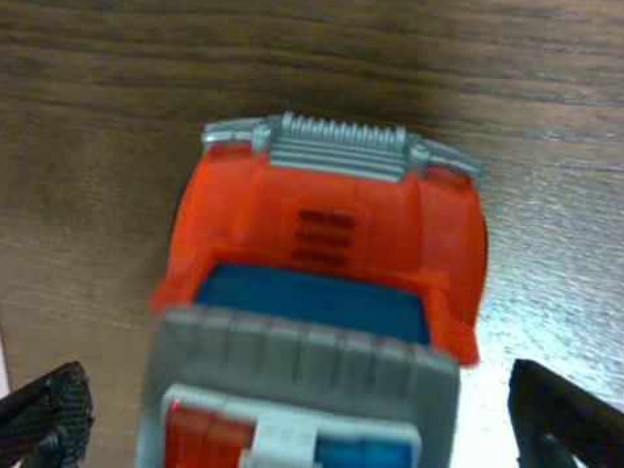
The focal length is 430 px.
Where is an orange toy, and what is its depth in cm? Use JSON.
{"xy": [380, 230], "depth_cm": 6.9}
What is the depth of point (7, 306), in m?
0.140
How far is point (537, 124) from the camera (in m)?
0.098
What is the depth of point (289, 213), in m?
0.070
